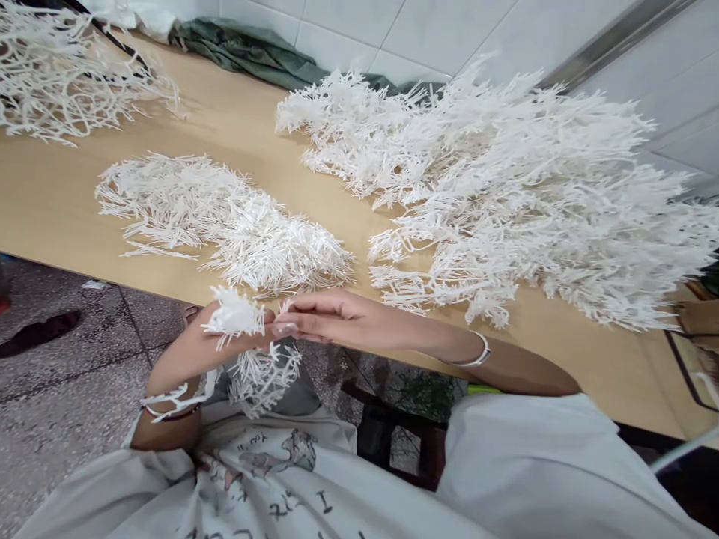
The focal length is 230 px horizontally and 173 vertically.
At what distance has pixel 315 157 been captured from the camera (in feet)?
1.19

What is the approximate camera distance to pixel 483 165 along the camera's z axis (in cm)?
37.1

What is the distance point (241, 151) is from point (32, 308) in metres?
1.10

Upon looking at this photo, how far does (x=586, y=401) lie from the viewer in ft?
0.91

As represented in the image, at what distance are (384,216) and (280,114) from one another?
0.27 metres

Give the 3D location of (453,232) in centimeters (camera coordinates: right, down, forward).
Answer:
(12.2, -6.9, 39.0)

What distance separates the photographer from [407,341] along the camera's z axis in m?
0.18

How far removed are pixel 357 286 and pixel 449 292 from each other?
0.12 metres

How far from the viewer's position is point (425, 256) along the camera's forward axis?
15.48 inches

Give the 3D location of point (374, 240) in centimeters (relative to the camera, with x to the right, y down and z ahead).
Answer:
(1.4, -5.0, 32.3)

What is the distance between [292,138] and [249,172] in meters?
0.13

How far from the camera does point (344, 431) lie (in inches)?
13.65

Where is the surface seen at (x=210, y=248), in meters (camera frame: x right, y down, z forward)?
(-0.165, -0.032, 0.227)

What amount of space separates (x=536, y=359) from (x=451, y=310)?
0.09 m

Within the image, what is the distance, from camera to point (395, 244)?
34.2 centimetres

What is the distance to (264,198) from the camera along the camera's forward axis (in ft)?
0.85

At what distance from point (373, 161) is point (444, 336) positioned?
0.33m

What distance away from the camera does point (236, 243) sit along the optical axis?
230 mm
